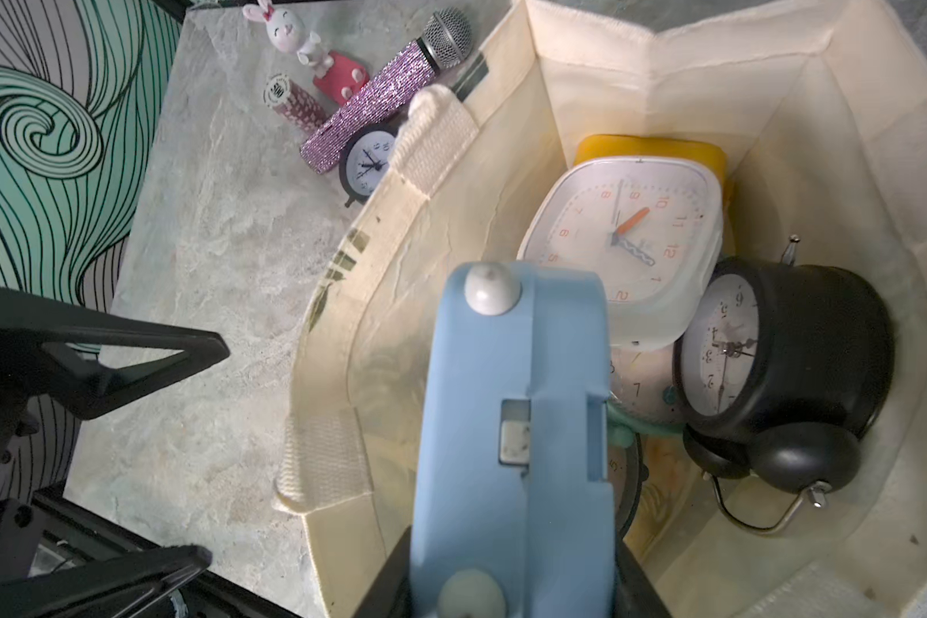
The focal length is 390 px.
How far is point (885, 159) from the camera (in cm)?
13.4
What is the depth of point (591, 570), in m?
0.07
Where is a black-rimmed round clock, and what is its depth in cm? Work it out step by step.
Position in the image: (363, 161)
Opposite edges: (353, 201), (374, 124)
Apparent size = √((374 - 353)² + (201 - 124)²) = 80 px
Real size ≈ 8.6 cm
Depth = focal length · real size / apparent size = 390 · 8.6 / 80 = 41.9 cm
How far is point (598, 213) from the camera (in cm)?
21.3
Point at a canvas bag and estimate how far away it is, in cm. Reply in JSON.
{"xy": [874, 161], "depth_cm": 13.9}
